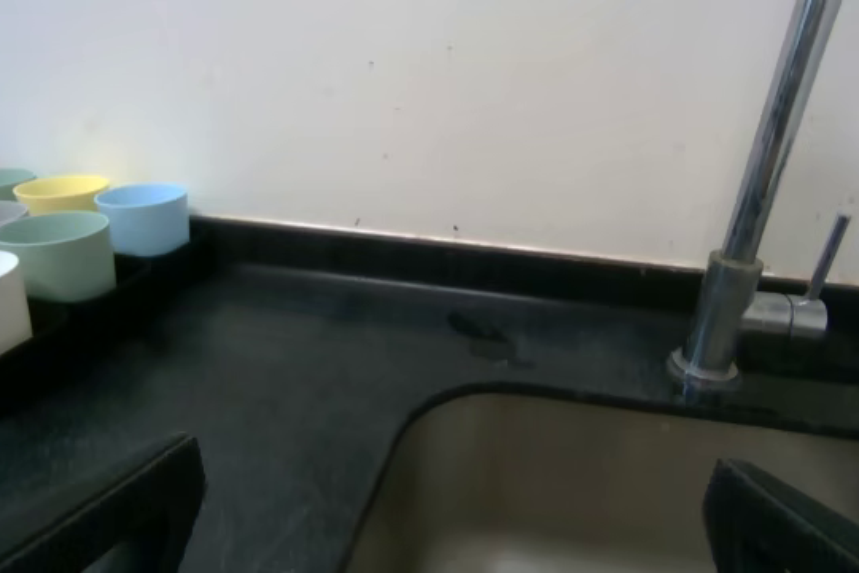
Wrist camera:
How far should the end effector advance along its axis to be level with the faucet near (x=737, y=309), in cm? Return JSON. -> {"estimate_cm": 26}
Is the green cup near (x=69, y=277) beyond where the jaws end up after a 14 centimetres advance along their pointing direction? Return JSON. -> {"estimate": true}
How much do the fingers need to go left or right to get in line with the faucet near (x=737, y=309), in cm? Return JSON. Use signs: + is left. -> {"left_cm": -20}
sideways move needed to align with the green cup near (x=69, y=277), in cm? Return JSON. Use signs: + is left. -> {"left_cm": 30}
